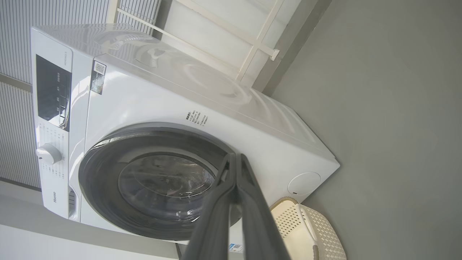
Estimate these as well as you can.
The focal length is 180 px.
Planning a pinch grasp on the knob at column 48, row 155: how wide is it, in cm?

Close to 5.3 cm.

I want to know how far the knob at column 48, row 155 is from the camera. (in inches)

About 16.9 in from the camera.

